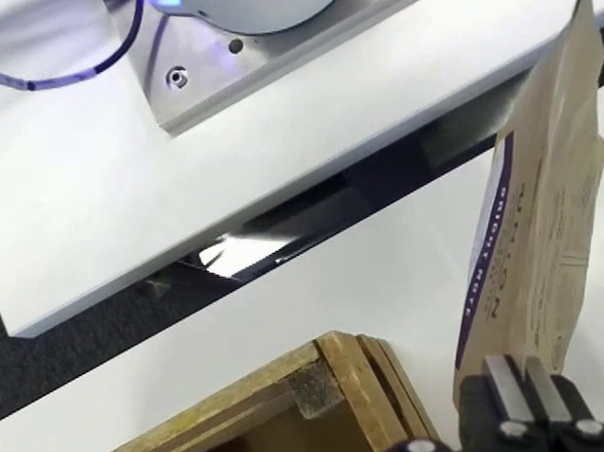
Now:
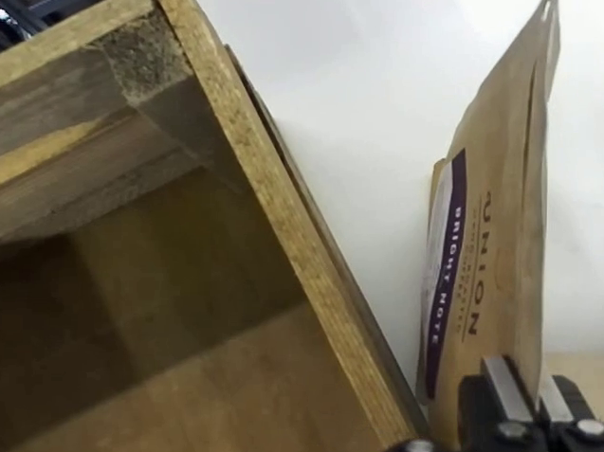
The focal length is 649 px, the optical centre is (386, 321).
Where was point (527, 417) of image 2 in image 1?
on the gripper
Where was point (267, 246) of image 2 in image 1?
hidden
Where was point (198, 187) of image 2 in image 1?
hidden
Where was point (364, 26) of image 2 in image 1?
[457, 269]
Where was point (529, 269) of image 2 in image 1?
out of view
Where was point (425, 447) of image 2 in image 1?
on the gripper
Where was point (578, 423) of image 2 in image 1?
on the gripper
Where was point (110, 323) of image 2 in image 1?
out of view
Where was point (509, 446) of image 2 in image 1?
on the gripper
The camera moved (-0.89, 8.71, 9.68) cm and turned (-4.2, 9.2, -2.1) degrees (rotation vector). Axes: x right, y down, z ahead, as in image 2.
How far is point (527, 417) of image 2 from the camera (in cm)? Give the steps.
In image 1: it moves with the camera, so can't triangulate
Depth ≈ 14.0 cm
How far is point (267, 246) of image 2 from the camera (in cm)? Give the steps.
In image 1: hidden, so can't triangulate
Depth ≈ 33.1 cm
